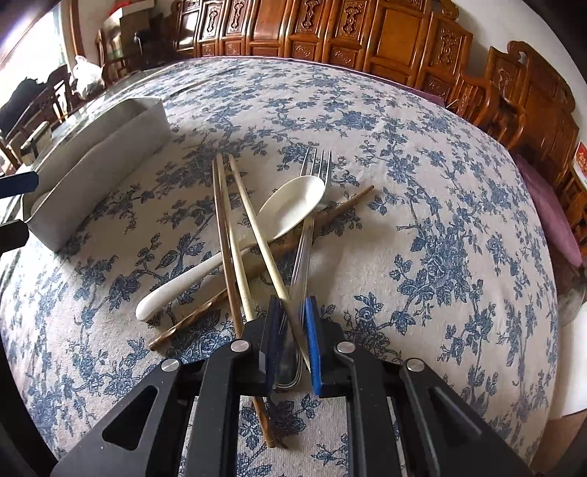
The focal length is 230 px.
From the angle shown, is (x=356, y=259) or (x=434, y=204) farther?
(x=434, y=204)

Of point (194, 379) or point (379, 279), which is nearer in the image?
point (194, 379)

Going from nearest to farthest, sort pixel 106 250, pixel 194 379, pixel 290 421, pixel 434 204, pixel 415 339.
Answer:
1. pixel 194 379
2. pixel 290 421
3. pixel 415 339
4. pixel 106 250
5. pixel 434 204

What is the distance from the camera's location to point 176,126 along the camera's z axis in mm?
243

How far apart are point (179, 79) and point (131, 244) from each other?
1.639 ft

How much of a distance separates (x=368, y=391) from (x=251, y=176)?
0.179m

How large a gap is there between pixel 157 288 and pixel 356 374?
0.433ft

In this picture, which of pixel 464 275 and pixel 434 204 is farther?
pixel 434 204

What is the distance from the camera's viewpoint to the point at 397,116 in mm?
286

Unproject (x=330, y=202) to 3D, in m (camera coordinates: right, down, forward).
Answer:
(0.030, -0.036, 0.175)

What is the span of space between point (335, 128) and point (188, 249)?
0.213 meters

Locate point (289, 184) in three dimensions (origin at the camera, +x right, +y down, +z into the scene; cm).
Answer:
(-0.2, -4.6, 16.0)

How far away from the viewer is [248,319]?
0.112 meters

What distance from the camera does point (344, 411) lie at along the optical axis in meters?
0.099

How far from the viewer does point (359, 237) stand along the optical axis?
0.159 meters

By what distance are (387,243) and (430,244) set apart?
0.136 feet

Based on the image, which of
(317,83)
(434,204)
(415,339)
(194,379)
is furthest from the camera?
(317,83)

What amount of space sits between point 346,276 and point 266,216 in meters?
0.068

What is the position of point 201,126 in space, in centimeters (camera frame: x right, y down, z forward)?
(-11.4, -15.3, 23.9)

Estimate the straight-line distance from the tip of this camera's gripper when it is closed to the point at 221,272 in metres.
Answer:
0.052

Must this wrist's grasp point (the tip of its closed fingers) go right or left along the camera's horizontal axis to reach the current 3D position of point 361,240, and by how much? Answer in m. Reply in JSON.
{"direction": "right", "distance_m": 0.049}

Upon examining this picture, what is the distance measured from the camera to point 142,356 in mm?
106

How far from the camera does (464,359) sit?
110 millimetres

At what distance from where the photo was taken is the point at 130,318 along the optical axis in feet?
0.387

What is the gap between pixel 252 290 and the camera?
0.135m

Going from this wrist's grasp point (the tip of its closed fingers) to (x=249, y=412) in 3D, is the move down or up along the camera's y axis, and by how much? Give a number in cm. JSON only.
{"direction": "down", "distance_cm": 5.2}

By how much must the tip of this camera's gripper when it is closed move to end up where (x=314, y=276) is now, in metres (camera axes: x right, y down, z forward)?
(0.013, -0.019, 0.013)
